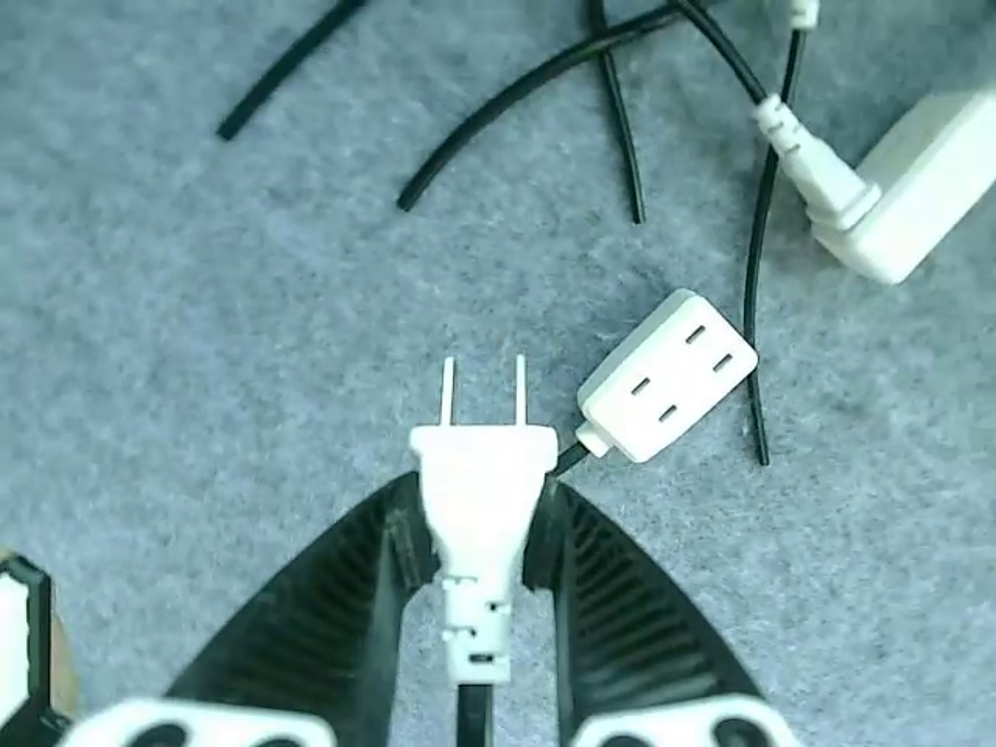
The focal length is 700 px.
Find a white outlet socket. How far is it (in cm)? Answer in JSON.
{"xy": [668, 380], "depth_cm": 19.7}
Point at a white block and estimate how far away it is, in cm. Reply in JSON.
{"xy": [928, 170], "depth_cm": 17.4}
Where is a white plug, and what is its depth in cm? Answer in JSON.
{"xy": [480, 500], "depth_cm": 12.0}
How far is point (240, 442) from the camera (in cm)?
22.6
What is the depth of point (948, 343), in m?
0.218
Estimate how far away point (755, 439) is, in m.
0.227
